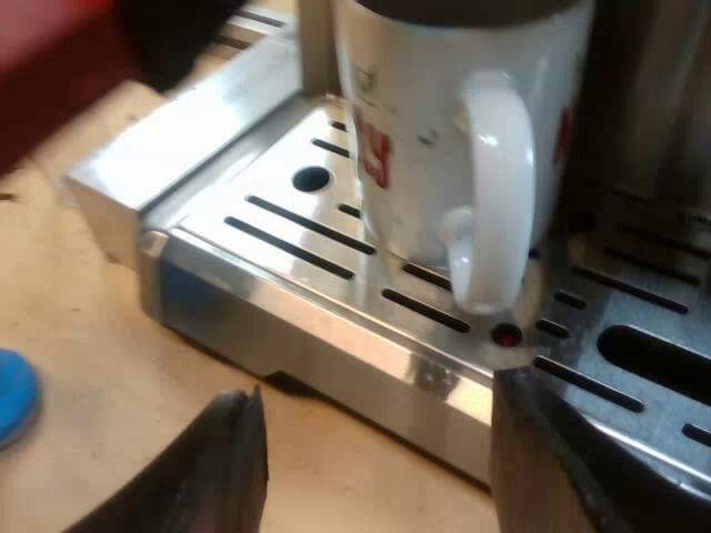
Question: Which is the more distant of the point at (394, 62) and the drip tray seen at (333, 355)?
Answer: The drip tray seen at (333, 355), it's more distant.

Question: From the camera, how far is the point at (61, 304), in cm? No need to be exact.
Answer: Maybe 34 centimeters.

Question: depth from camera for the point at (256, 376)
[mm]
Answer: 308 millimeters.

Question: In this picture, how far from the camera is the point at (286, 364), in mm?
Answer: Around 274 millimeters.

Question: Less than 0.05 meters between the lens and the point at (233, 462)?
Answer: no

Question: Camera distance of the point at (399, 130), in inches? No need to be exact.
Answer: 9 inches.

